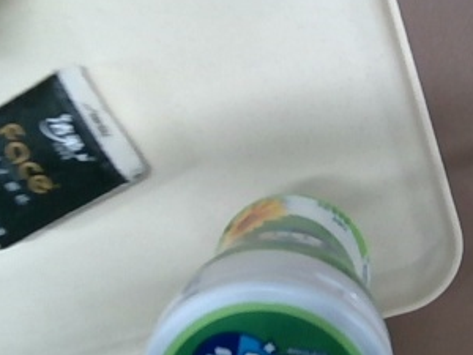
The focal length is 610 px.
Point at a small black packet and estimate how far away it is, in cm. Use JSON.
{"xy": [51, 152], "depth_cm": 25.1}
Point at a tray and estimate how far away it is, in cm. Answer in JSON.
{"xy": [223, 2], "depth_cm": 25.6}
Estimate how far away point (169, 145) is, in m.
0.278
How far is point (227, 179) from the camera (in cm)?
28.1
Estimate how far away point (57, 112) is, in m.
0.247
